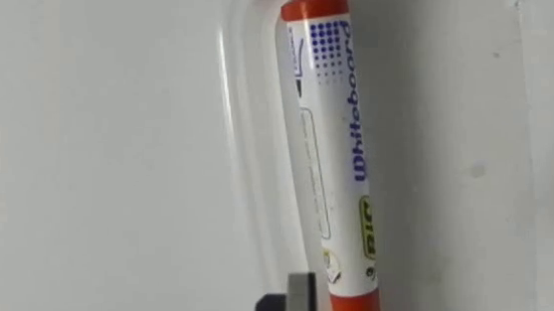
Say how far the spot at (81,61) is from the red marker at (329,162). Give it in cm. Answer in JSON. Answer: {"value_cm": 8.6}
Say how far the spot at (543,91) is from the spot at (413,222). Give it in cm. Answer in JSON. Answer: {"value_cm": 6.2}
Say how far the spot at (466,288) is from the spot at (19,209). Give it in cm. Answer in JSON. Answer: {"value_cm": 15.8}
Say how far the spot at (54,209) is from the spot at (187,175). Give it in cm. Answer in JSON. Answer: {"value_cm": 4.6}
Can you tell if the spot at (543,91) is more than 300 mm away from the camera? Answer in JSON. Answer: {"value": false}
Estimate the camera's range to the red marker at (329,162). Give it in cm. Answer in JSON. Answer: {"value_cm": 23.4}
